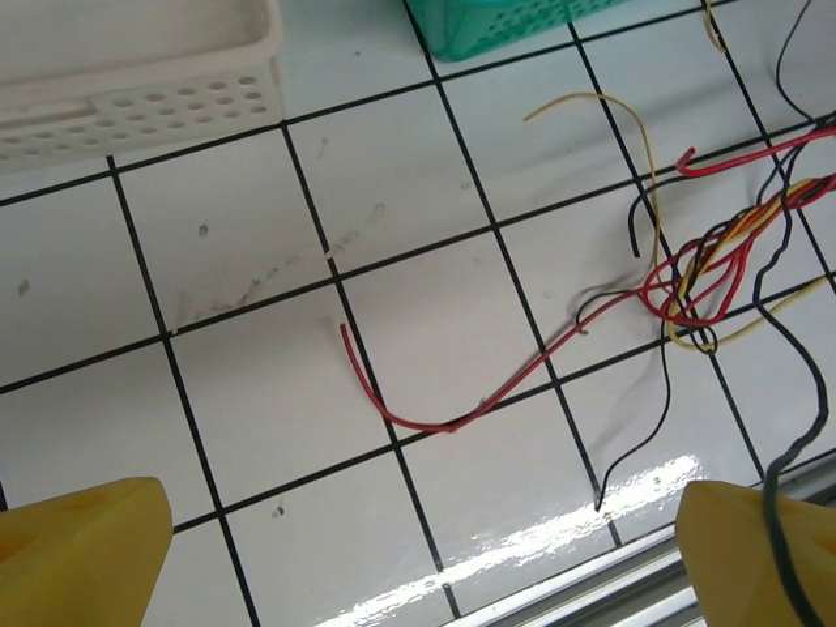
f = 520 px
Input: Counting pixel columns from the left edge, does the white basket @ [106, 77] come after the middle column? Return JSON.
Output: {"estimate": "no"}
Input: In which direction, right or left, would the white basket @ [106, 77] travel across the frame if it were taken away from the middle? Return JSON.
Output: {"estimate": "left"}
